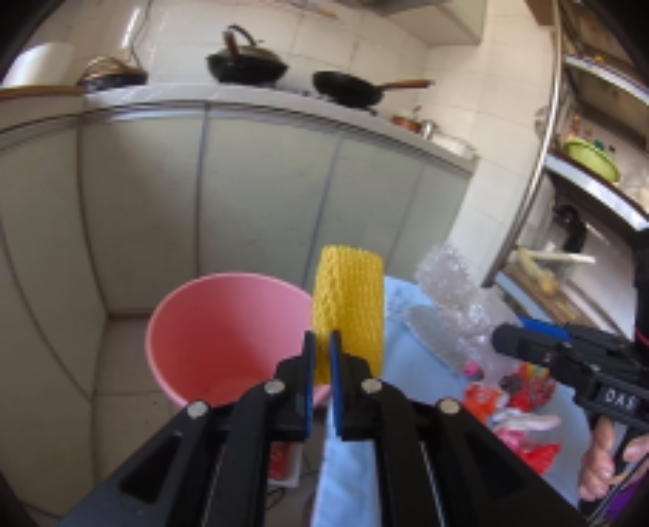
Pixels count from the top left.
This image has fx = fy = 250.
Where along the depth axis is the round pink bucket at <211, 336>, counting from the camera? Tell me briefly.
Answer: Around 351 mm.
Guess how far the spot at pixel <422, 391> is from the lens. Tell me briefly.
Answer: About 258 mm.
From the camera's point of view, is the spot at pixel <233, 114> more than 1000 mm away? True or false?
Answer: False
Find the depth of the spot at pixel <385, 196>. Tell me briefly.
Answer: 895 mm or so.
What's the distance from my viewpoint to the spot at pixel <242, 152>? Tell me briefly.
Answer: Somewhere near 604 mm.
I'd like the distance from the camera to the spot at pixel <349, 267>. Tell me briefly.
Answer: About 139 mm.
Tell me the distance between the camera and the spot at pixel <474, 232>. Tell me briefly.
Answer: Somewhere near 1064 mm.
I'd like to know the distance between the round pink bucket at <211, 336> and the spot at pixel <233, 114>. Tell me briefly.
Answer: Approximately 548 mm.
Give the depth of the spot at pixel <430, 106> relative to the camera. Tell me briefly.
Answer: I'd estimate 1149 mm.
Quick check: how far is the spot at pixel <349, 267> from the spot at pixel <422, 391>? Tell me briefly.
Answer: roughly 214 mm
